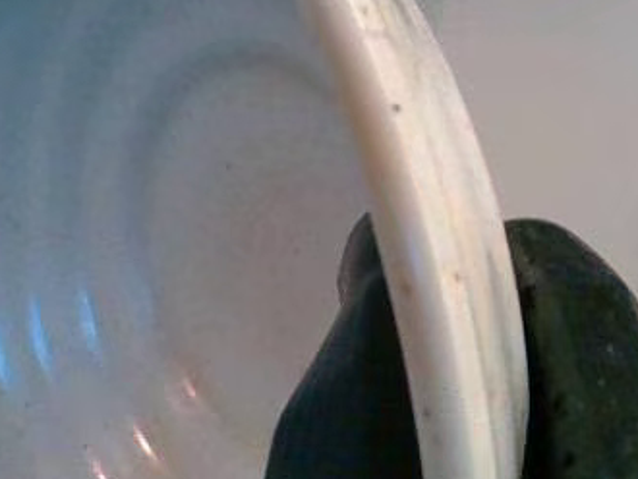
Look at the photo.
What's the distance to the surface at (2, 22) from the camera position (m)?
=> 0.137 m
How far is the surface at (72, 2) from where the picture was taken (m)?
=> 0.131 m
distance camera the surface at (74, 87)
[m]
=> 0.143 m
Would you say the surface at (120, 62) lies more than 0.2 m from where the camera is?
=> No
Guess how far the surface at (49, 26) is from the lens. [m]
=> 0.136 m
